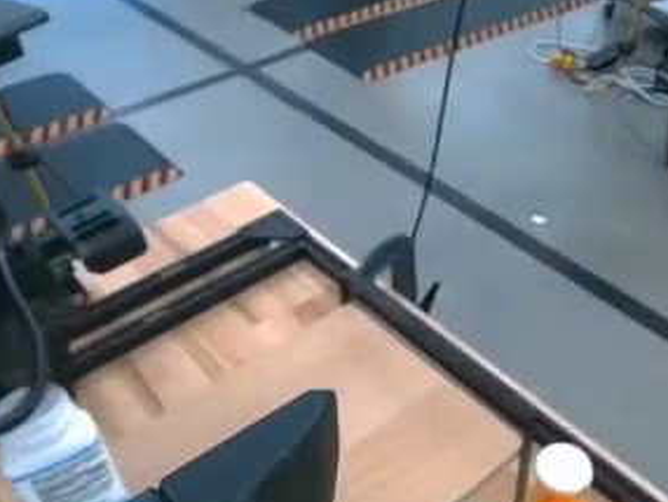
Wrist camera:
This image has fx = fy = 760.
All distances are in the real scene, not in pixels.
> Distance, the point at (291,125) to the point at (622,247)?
1.32 m
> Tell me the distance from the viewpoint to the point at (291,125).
2.92 m
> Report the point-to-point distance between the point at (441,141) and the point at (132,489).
2.37 m
